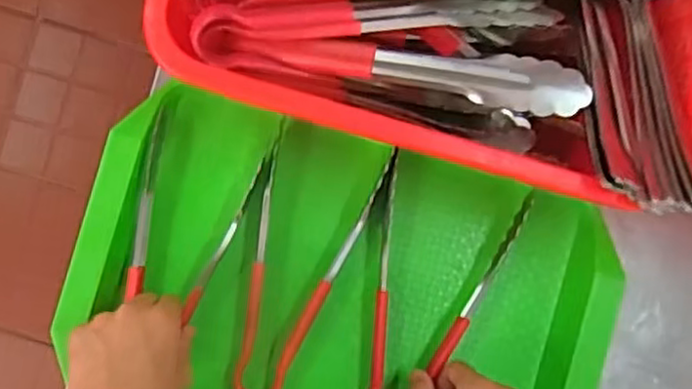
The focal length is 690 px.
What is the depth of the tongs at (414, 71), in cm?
46.4
